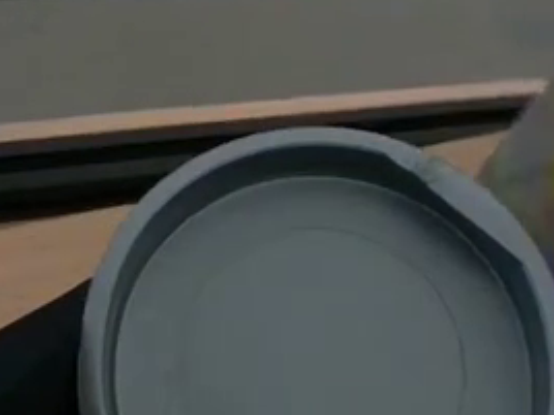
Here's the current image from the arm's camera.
**Is the spot at (81, 413) nearer the camera than the spot at (25, 102), or is it the reverse?**
the spot at (81, 413)

**Could you figure out which of the spot at (406, 376) and the spot at (240, 81) is farther away?**
the spot at (240, 81)

**Between the spot at (240, 81) and the spot at (81, 413), how far is it? Report lengths in m.**
1.349 meters

